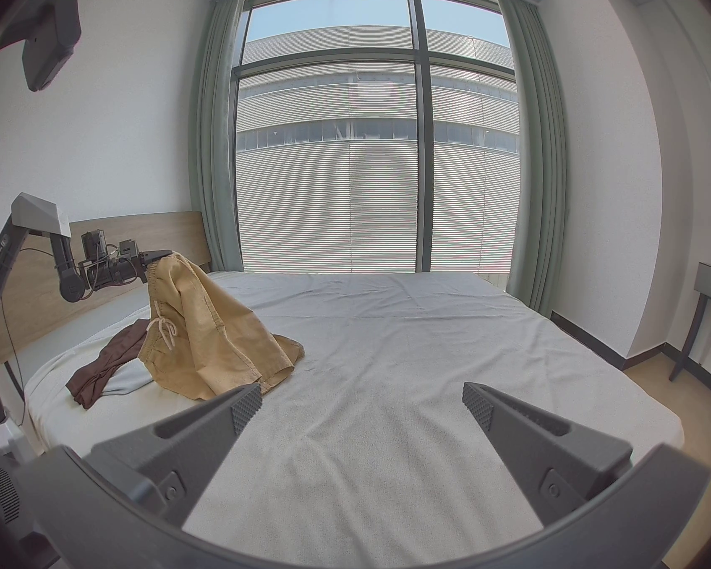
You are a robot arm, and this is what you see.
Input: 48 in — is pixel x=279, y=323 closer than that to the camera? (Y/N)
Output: Y
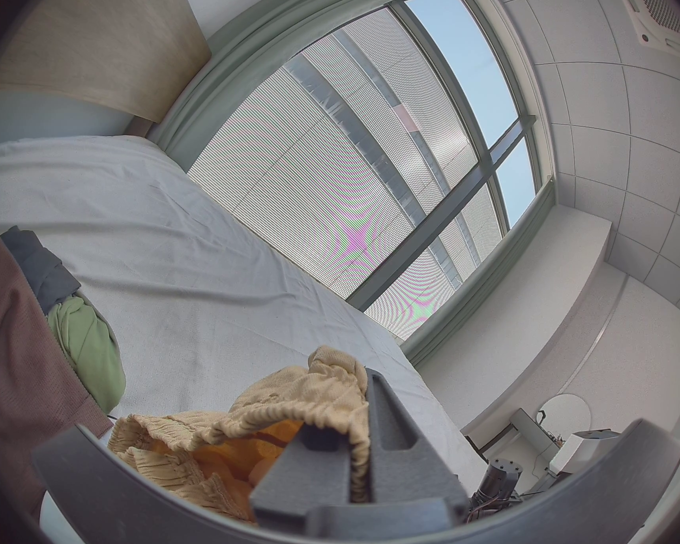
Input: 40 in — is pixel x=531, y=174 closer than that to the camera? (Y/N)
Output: N
